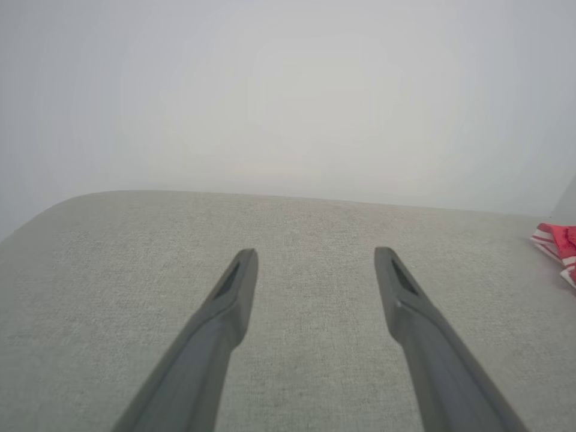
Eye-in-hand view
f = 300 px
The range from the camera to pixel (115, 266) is 0.288 metres.
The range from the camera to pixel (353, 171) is 0.595 metres.
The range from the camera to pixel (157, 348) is 0.217 metres.
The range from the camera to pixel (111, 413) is 0.183 metres.
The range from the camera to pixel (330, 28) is 0.447 metres.
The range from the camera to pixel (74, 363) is 0.208 metres.
